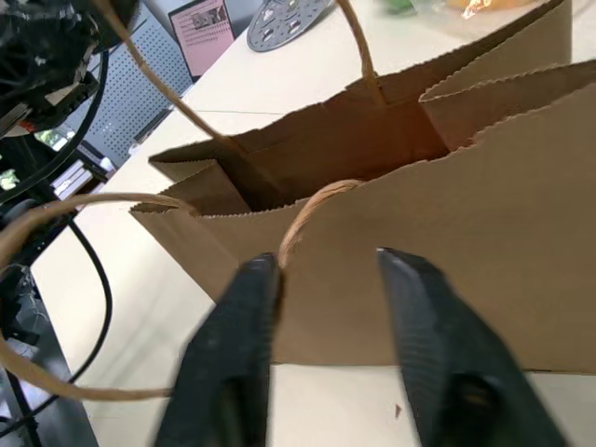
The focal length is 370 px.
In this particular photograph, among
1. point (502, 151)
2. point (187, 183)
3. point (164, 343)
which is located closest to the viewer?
point (502, 151)

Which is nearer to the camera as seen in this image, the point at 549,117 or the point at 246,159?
the point at 549,117

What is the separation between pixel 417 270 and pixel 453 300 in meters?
0.01

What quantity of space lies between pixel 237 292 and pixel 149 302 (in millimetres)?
333

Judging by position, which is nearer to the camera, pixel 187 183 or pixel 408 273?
pixel 408 273

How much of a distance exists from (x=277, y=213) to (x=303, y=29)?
1.879 feet

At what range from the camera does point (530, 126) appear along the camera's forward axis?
90mm

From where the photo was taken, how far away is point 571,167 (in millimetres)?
95

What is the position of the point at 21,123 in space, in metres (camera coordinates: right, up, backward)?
(-0.134, 0.049, -0.179)

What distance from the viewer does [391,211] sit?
0.12m

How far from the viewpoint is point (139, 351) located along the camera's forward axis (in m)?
0.34

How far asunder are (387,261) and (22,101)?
181 millimetres

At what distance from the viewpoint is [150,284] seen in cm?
38.9

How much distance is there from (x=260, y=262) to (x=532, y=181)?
77 millimetres

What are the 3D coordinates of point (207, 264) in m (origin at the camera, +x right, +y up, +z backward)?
(-0.047, -0.023, -0.201)

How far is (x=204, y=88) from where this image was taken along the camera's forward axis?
693 mm

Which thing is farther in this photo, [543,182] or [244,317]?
[543,182]

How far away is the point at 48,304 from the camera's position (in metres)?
0.47

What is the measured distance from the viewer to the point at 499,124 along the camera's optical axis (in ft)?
0.30

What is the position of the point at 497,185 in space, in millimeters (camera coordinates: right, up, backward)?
(58, 11, -103)

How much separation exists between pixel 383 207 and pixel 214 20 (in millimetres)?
991

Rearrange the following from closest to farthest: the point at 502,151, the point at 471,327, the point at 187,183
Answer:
the point at 471,327, the point at 502,151, the point at 187,183

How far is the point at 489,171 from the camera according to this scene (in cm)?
10.1
